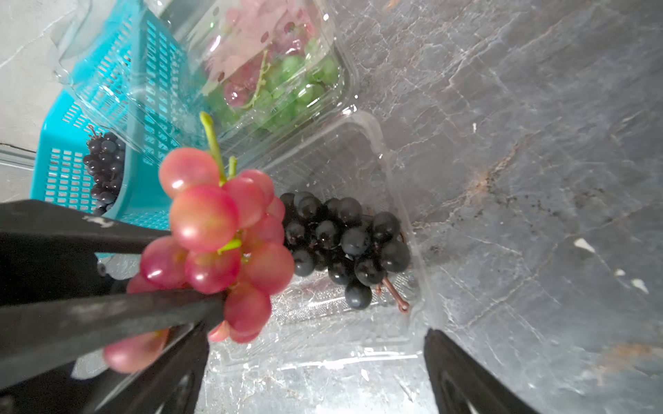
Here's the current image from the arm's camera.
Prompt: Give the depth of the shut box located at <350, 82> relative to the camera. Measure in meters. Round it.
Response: The camera is 0.22m from the shut box located at <350, 82>.

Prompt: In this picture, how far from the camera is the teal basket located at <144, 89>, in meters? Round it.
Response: Maybe 0.21m.

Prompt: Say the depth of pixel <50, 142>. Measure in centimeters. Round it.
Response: 39cm or so.

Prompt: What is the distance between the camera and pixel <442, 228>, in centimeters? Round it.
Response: Estimated at 16cm.

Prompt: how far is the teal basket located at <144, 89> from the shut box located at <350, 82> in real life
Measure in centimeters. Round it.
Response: Close to 19cm.

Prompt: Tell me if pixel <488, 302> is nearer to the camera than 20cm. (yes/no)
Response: Yes

